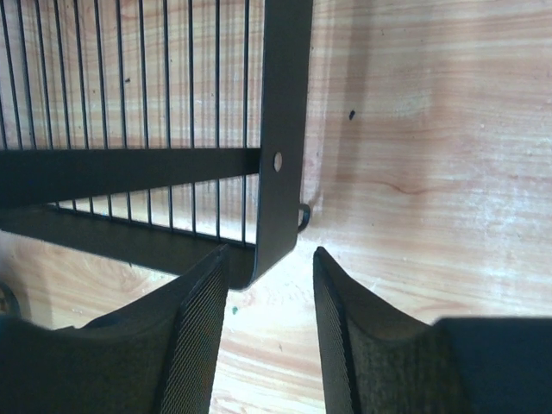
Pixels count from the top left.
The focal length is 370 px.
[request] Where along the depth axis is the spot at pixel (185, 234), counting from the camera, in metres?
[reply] 0.262 metres.
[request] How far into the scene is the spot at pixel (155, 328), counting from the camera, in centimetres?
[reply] 6.9 centimetres.
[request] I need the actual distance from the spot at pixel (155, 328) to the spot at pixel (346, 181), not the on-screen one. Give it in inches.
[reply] 6.3 inches.
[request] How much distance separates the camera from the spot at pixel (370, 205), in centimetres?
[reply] 20.9 centimetres.
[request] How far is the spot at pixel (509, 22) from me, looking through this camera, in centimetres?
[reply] 16.6 centimetres.
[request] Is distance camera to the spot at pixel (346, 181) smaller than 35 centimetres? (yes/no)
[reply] Yes.
